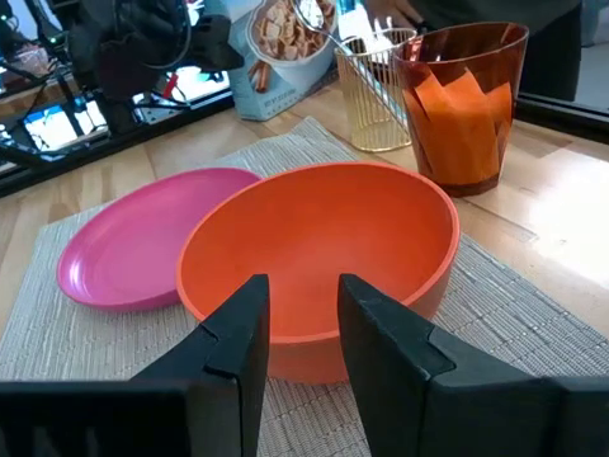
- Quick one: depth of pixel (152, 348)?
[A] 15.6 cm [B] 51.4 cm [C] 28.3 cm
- [C] 28.3 cm
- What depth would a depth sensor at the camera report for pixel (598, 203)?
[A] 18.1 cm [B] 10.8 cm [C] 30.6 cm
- [C] 30.6 cm
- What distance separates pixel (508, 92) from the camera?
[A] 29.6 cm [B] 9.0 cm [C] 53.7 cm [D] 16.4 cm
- [A] 29.6 cm
